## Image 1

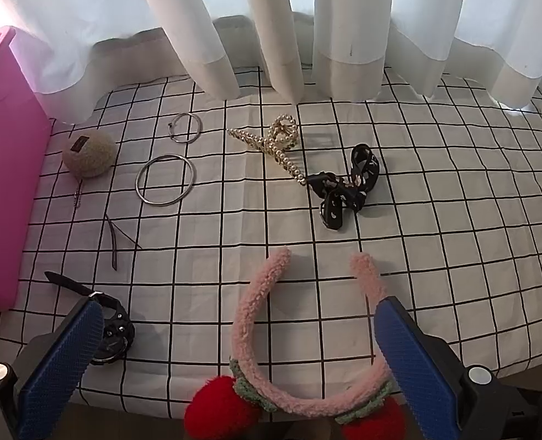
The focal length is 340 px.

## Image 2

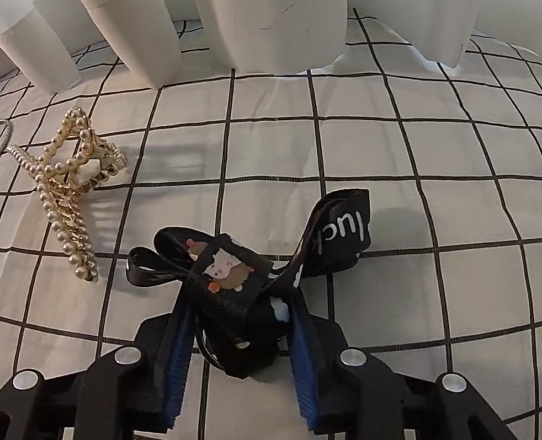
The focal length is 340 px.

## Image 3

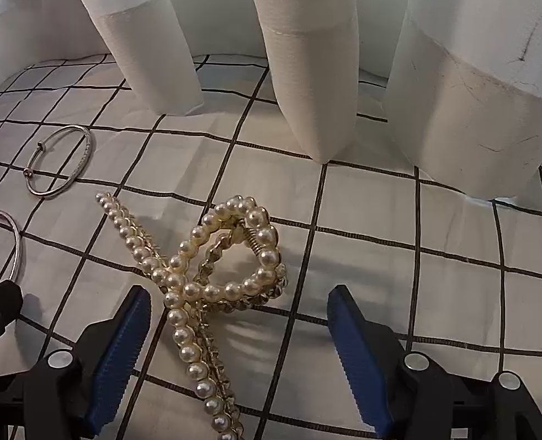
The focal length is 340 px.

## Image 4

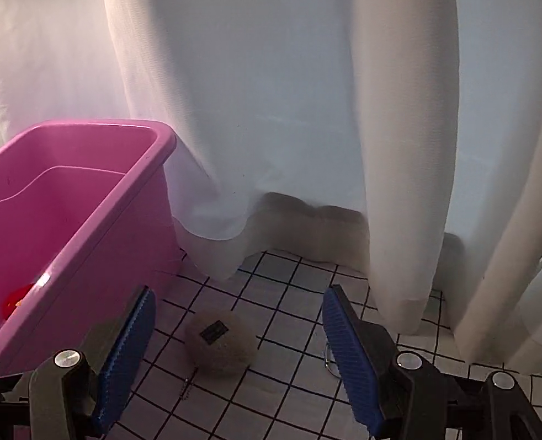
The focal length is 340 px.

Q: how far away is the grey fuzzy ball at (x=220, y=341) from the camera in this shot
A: 316 millimeters
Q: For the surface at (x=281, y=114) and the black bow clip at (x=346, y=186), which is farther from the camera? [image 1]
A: The surface at (x=281, y=114)
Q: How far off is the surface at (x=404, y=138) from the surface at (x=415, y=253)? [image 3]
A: 61 millimeters
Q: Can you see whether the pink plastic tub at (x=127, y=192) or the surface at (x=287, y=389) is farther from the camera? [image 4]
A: The surface at (x=287, y=389)
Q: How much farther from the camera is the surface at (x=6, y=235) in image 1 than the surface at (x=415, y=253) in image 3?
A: 169 millimeters
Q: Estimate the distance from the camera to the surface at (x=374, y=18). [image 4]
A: 193 millimeters
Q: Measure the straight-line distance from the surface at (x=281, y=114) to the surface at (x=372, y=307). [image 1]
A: 264 millimeters
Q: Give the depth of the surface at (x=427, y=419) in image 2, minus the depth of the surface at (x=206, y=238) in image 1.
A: -286 millimeters
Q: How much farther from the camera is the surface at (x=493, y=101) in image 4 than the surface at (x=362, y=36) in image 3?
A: 36 millimeters
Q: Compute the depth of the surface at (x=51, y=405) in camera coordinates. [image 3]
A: 54 millimeters
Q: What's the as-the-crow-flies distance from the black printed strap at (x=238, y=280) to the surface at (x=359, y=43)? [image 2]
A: 200 millimeters
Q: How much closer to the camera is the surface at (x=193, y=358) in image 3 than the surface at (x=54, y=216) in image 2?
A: 36 millimeters
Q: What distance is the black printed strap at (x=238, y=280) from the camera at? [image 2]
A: 101 millimeters
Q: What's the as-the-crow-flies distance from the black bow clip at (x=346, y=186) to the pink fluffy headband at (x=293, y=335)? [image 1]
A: 155 millimeters
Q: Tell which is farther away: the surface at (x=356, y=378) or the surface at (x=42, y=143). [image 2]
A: The surface at (x=42, y=143)
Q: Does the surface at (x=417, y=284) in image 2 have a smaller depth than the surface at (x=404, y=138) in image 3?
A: Yes
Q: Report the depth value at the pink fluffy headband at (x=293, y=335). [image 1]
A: 306 millimeters
